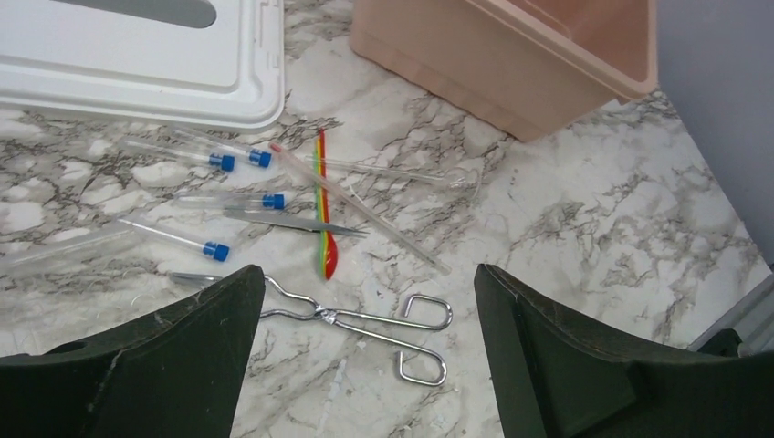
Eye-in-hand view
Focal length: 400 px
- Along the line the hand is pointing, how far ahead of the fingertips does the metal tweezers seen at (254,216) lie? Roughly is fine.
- Something like 5 in.
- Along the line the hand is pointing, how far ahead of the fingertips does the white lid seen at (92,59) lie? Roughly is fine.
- Something like 9 in.
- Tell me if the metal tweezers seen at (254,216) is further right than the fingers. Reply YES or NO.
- NO.
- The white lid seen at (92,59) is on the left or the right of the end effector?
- That's left.
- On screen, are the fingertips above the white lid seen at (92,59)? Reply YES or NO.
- NO.
